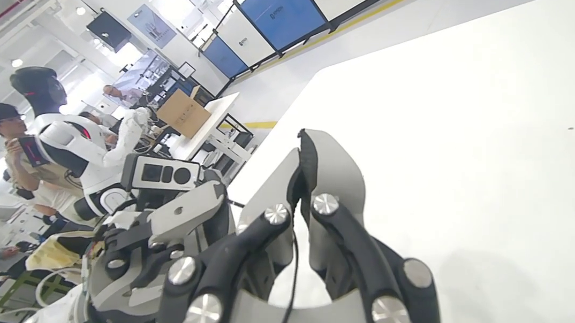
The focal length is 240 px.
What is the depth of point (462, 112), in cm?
29.0
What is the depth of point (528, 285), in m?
0.167
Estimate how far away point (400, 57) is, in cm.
45.6
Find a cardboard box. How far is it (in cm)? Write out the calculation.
Location: (181, 111)
Edges: (172, 127), (194, 100)
Apparent span = √((194 - 172)² + (127 - 100)²) = 35 px
Real span ≈ 22.4 cm
Depth = focal length · real span / apparent span = 240 · 22.4 / 35 = 153.6 cm
